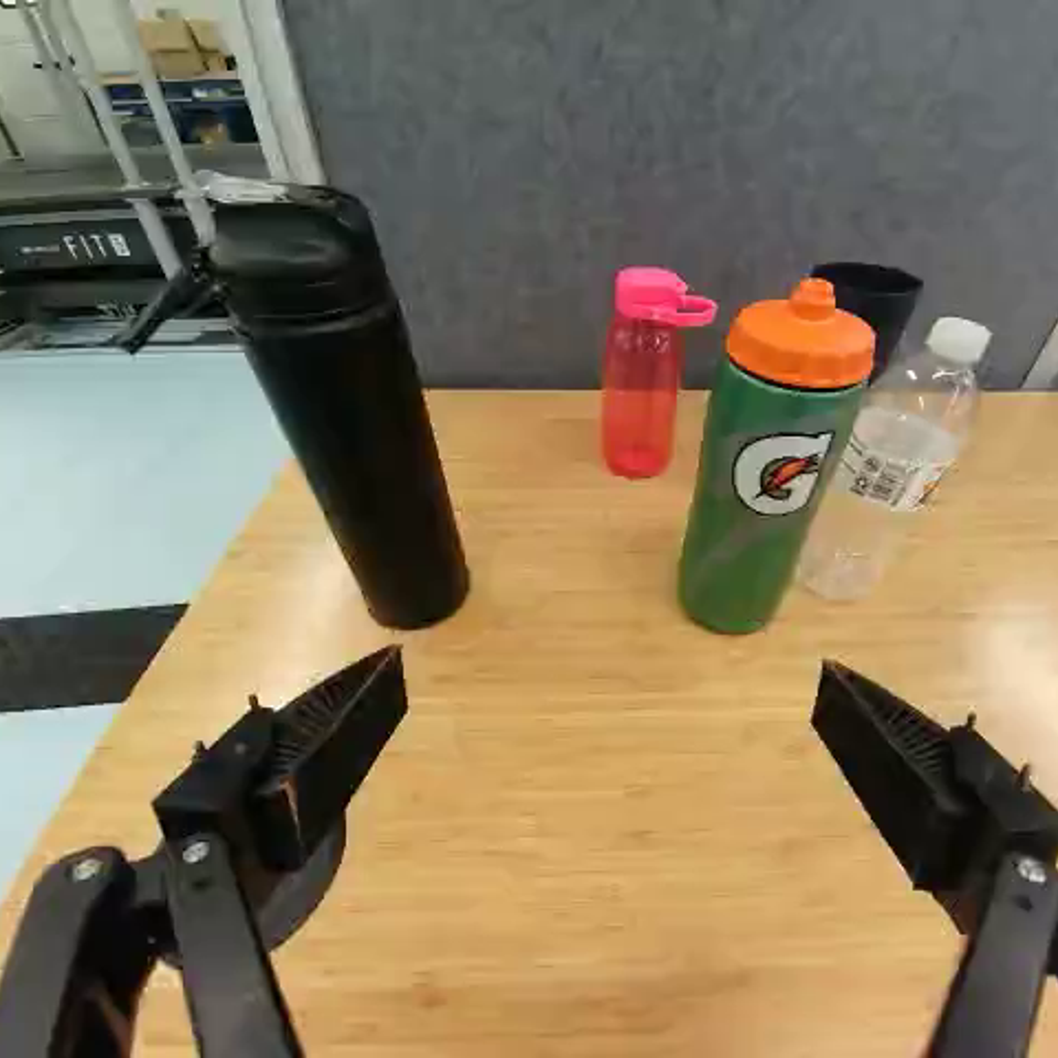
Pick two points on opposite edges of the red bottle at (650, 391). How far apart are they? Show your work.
Actual span ~ 17.0 cm
Opposite edges: (638, 480), (668, 273)
Apparent span = sqrt((668 - 638)**2 + (480 - 273)**2) = 209 px
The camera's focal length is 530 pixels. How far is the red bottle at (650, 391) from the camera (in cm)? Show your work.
Distance from the camera = focal length * actual span / apparent span = 530 * 17.0 / 209 = 43.1 cm
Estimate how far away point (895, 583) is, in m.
0.402
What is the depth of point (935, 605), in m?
0.386
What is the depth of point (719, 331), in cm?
61.4
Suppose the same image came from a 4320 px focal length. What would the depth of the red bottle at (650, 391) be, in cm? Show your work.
Distance from the camera = focal length * actual span / apparent span = 4320 * 17.0 / 209 = 351.4 cm
